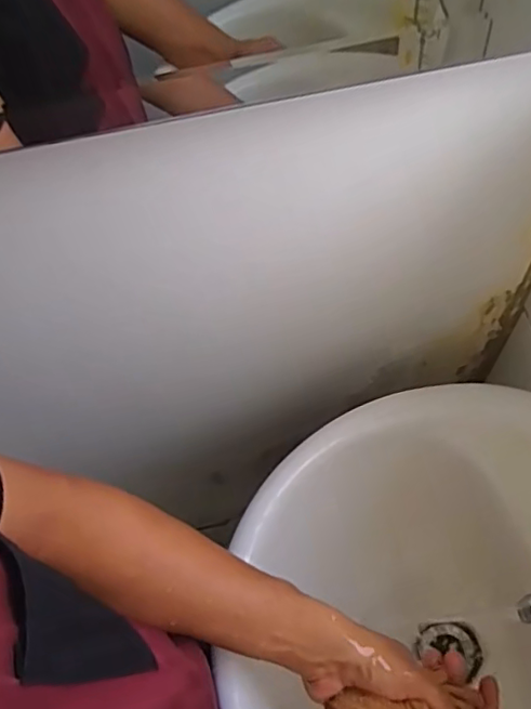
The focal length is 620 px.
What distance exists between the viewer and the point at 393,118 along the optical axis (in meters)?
0.400

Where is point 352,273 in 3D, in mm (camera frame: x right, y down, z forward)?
(83, -72, 591)

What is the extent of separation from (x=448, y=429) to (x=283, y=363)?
0.212 m

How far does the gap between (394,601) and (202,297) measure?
34.1 centimetres

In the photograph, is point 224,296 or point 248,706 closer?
point 248,706

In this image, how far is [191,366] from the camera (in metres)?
0.688

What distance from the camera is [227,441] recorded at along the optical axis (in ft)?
2.811

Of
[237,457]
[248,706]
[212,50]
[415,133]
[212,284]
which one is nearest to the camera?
[415,133]

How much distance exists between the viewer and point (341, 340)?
2.271ft

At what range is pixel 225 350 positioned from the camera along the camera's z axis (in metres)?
0.674

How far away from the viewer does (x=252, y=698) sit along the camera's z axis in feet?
1.639

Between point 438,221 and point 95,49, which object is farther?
point 95,49

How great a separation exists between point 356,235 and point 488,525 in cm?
29.7

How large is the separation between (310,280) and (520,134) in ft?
0.706

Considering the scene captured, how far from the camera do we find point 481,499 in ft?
1.878

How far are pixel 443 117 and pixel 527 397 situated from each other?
0.933ft

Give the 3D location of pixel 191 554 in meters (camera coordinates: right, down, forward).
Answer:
(-0.050, 0.141, 0.424)

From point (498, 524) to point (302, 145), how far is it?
38.5 cm

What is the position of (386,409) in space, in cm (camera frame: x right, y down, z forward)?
(12.0, 5.6, 59.8)

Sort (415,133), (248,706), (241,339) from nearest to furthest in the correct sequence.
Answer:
(415,133)
(248,706)
(241,339)

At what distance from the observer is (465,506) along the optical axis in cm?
57.5

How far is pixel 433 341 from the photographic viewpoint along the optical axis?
0.721m

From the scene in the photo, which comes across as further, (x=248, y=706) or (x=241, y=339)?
(x=241, y=339)
